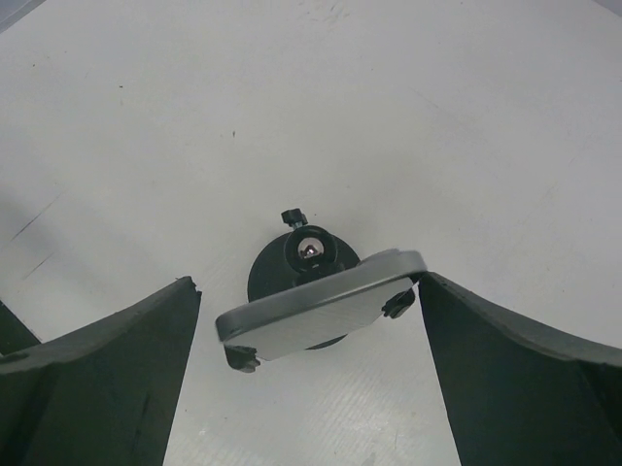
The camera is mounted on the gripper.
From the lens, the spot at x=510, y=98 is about 430 mm away.
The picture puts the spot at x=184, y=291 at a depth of 132 mm.
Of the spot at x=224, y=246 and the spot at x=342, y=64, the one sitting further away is the spot at x=342, y=64.
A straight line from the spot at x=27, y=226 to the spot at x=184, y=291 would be 342 mm long.
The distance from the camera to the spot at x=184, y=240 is 375 mm.
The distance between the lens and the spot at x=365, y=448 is 330 mm.
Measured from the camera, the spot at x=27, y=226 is 375 mm away.
